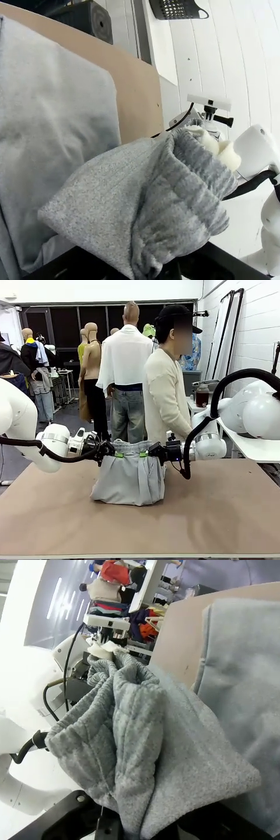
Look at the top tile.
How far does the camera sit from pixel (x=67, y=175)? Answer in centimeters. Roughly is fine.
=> Depth: 25 centimeters.
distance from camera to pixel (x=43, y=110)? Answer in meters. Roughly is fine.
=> Around 0.21 meters.
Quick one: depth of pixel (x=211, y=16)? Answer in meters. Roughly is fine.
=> Roughly 1.48 meters from the viewpoint.
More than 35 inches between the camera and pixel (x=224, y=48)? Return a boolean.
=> true
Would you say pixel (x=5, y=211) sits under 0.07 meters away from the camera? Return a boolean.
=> false
